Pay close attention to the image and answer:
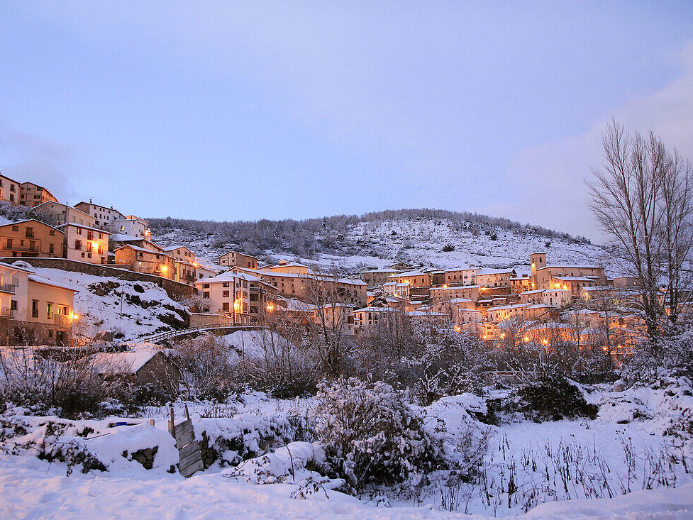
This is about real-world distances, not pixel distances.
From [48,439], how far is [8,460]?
26.3 inches

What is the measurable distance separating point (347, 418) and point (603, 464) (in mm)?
5920

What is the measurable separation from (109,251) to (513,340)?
195ft

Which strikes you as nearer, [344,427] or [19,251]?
[344,427]

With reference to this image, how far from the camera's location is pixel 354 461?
887 centimetres

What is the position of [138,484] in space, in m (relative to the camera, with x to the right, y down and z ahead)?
(-3.31, 3.58, 6.73)

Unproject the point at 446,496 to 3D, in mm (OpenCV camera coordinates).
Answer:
(1933, 4593, 8445)

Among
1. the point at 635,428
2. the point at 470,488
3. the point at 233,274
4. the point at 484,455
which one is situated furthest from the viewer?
the point at 233,274

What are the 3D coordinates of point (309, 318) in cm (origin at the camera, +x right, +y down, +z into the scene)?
(-345, 547, 3978)

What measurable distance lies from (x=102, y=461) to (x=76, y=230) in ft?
195

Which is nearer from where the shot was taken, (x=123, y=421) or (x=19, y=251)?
(x=123, y=421)

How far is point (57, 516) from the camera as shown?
5.27m

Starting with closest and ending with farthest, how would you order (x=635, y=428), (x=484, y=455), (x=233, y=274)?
(x=484, y=455), (x=635, y=428), (x=233, y=274)

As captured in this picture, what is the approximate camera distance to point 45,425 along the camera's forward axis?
862 centimetres

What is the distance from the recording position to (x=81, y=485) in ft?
21.4

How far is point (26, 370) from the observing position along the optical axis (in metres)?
14.5

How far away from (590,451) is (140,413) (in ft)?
48.6

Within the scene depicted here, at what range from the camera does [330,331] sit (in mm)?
29007

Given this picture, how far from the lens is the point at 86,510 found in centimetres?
548

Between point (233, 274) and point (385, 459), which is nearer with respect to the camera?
point (385, 459)

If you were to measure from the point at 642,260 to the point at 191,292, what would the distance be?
52.1 metres

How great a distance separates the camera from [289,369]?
25.4 metres

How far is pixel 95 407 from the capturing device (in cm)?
1538
